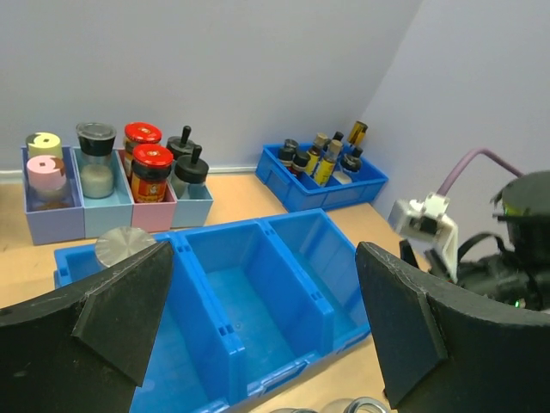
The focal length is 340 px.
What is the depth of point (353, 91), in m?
0.915
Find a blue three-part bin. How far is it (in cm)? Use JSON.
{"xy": [264, 301], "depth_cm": 57.4}
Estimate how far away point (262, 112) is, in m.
0.806
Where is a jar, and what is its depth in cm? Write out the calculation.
Location: (151, 163)
Endpoints: (150, 202), (152, 143)
Apparent size = √((152 − 150)² + (202 − 143)²) = 59 px
Actual size ≈ 10.1 cm
Distance = focal length × actual size ÷ apparent size = 340 × 10.1 ÷ 59 = 58.2 cm
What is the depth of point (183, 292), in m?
0.456
